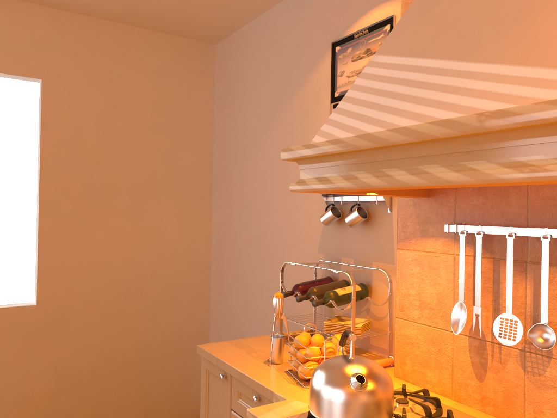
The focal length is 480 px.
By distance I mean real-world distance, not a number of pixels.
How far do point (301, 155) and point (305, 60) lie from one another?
1360 millimetres

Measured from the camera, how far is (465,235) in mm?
1508

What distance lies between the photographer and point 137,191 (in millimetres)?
3227

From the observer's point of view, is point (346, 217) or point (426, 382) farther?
point (346, 217)

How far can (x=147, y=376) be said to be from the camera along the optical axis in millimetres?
3269

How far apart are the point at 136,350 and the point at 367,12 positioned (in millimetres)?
2509

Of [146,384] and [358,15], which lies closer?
[358,15]

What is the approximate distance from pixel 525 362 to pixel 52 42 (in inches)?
117

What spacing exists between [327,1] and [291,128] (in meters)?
0.67

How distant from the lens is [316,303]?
197 centimetres

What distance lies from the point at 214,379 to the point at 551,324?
53.2 inches

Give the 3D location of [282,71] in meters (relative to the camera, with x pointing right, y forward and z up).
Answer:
(0.02, 2.76, 0.79)

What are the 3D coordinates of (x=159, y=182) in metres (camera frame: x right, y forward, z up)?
(-0.82, 3.31, 0.18)

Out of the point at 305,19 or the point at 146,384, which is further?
the point at 146,384

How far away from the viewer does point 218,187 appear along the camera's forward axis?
135 inches

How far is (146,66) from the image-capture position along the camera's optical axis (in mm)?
3253

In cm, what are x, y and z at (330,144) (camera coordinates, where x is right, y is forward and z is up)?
(14, 127, 17)

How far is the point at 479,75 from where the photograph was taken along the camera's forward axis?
102cm

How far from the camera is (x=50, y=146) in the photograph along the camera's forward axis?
2.94 m

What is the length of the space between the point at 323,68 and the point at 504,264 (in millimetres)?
1406

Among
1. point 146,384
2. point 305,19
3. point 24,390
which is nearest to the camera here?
point 305,19

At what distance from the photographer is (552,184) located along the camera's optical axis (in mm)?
1328

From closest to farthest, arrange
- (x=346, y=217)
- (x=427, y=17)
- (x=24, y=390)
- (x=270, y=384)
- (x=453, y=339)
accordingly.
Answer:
(x=427, y=17), (x=453, y=339), (x=270, y=384), (x=346, y=217), (x=24, y=390)
